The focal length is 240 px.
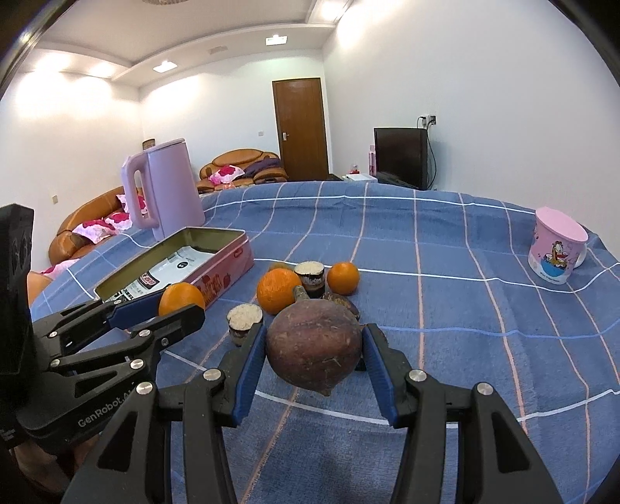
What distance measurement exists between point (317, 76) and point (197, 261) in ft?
15.135

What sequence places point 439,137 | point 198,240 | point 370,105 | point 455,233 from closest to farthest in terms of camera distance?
point 455,233
point 198,240
point 439,137
point 370,105

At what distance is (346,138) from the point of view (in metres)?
3.141

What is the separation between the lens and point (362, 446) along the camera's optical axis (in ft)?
0.383

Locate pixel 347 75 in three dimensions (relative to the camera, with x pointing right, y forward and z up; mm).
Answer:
(468, 2453, 2613)

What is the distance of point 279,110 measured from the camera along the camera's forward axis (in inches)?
140.94

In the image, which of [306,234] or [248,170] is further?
[248,170]

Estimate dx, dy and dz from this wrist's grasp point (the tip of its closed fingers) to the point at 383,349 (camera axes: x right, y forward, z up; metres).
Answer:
(0.028, -0.039, 0.003)

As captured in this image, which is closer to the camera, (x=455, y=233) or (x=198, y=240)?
(x=455, y=233)

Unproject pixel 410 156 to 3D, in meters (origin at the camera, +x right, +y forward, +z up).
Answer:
(0.700, 1.471, 0.791)

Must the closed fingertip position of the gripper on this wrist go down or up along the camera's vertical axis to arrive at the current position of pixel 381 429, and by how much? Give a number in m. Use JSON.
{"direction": "down", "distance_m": 0.070}

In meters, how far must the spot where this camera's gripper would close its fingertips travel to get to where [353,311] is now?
0.079

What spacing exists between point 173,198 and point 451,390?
21.24 inches

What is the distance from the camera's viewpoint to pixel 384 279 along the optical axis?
27.0 centimetres

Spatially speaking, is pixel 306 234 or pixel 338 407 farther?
pixel 306 234

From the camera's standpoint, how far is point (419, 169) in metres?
1.419

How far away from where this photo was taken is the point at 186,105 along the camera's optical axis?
3.133m

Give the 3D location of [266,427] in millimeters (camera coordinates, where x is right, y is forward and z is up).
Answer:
(-32, 133, -110)

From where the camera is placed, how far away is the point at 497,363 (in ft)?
0.468

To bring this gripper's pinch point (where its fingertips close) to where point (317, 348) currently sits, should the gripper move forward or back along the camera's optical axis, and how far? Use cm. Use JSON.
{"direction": "back", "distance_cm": 3.3}

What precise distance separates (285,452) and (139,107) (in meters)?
5.313

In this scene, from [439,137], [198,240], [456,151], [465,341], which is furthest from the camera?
[439,137]

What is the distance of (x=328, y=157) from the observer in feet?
13.766

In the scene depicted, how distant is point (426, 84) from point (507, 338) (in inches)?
71.27

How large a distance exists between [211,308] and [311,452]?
0.189 meters

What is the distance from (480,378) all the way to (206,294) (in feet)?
0.922

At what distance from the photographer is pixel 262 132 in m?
3.714
